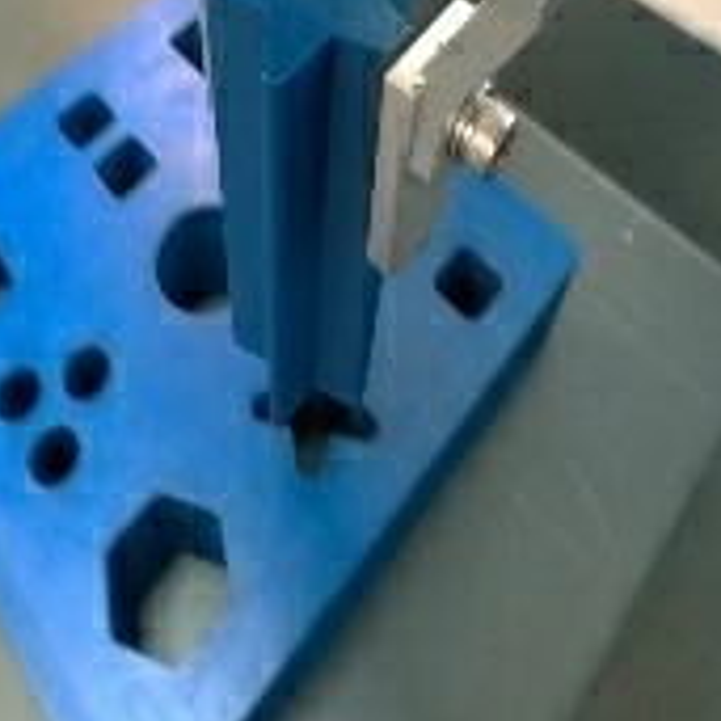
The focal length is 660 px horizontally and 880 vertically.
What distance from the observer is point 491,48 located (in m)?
0.103

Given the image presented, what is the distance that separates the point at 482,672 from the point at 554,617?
0.110 feet

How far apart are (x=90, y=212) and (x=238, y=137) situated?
6.59 inches

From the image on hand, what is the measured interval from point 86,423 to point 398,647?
13.4 centimetres

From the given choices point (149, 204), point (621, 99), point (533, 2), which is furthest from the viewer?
point (621, 99)

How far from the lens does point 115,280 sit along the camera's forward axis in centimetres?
25.9

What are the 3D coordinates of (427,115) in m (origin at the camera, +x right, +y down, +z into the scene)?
(0.011, -0.030, 0.106)

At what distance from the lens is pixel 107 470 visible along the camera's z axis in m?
0.228

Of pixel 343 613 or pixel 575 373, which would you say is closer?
pixel 343 613

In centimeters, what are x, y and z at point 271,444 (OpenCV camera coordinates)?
(-3.2, 2.2, 23.6)

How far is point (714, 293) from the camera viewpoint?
336 millimetres

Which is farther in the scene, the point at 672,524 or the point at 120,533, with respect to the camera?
the point at 672,524

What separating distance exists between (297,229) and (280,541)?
10.9 centimetres

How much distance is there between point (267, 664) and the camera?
0.685ft

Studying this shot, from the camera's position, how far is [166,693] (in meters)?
0.203

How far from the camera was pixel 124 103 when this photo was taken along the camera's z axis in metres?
0.297

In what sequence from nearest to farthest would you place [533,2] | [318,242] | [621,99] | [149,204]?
[533,2] < [318,242] < [149,204] < [621,99]

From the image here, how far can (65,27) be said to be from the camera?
389 mm

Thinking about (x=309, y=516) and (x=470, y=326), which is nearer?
(x=309, y=516)

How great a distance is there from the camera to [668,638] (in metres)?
0.254

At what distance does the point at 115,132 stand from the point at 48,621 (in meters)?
0.166

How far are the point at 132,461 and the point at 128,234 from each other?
79 millimetres

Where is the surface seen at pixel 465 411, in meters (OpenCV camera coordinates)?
(0.038, 0.013, 0.247)
